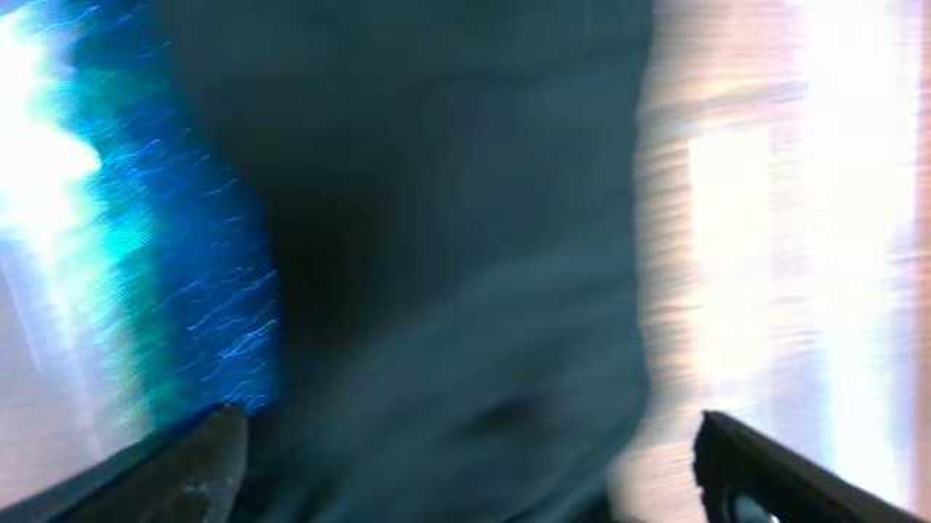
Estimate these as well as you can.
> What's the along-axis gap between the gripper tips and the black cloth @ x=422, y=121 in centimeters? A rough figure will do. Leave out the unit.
16
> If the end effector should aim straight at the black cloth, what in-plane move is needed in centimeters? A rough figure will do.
left by 2; up by 3
